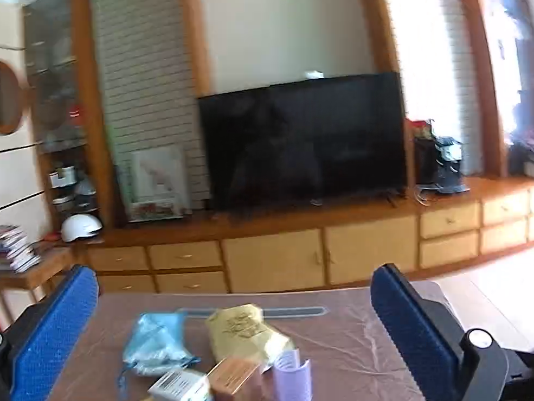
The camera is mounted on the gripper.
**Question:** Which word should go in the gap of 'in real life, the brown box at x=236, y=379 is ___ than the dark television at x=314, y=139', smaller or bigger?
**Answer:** Smaller.

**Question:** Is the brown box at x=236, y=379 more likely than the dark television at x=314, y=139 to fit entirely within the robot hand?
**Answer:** Yes.

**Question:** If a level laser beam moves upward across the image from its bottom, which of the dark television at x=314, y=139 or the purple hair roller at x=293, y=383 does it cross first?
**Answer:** The purple hair roller.

